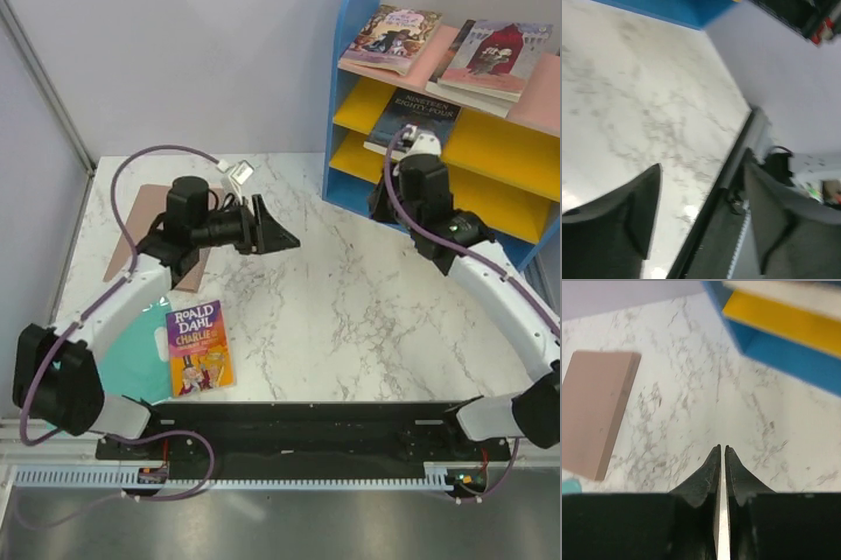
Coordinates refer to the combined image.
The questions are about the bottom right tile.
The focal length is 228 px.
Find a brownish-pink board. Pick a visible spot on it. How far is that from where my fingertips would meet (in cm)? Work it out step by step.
Where the fingertips would meet: at (722, 452), depth ≈ 14.9 cm
Brownish-pink board: at (591, 412), depth ≈ 54.5 cm
Ahead = object depth − fingertip depth = 54.5 − 14.9 = 39.6 cm
Right of the fingertips ≈ -32.4 cm
Down from the fingertips ≈ -4.2 cm
Distance = √(ahead² + right² + down²) = √(39.6² + (-32.4)² + (-4.2)²) = 51.3 cm
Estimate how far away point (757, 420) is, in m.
0.42
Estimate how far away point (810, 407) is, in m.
0.40
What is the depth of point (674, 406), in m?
0.49
